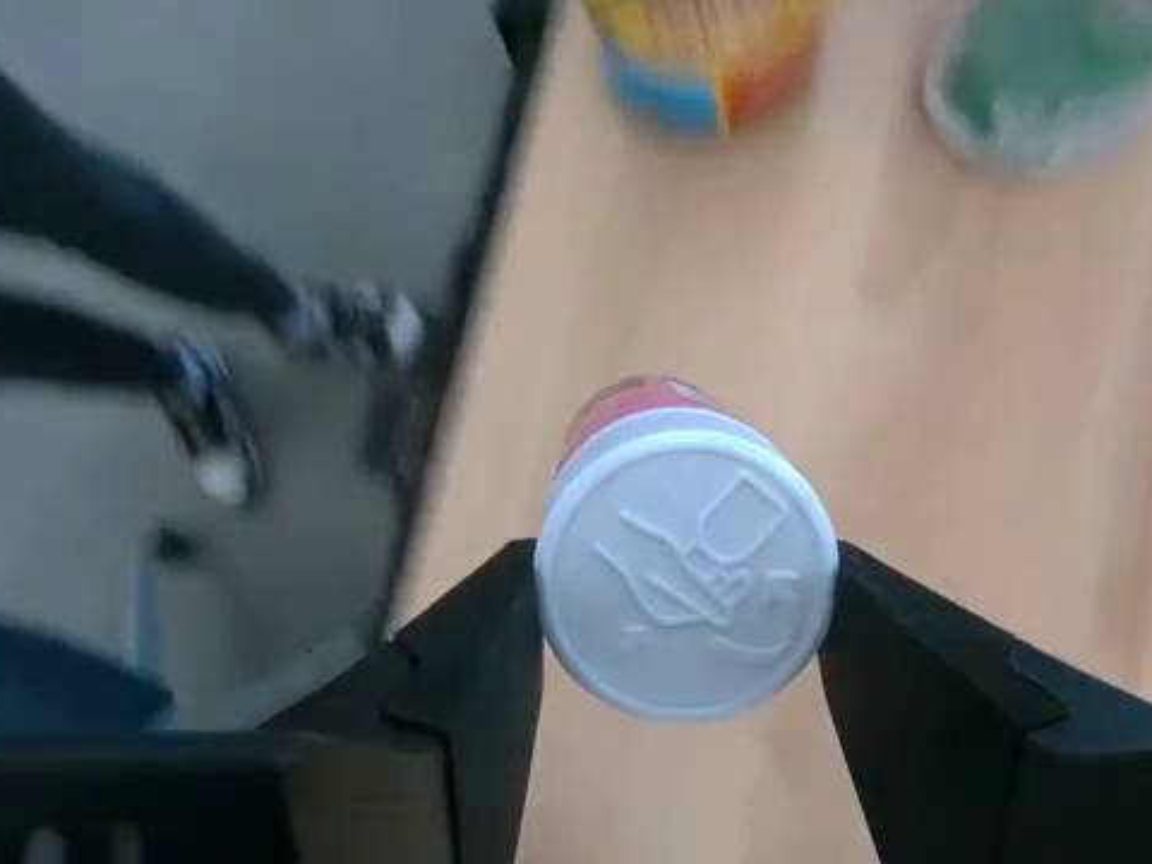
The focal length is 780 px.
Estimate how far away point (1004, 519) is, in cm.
21.9
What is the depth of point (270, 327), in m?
1.242
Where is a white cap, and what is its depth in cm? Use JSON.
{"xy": [685, 570], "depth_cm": 9.6}
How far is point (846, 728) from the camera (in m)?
0.093
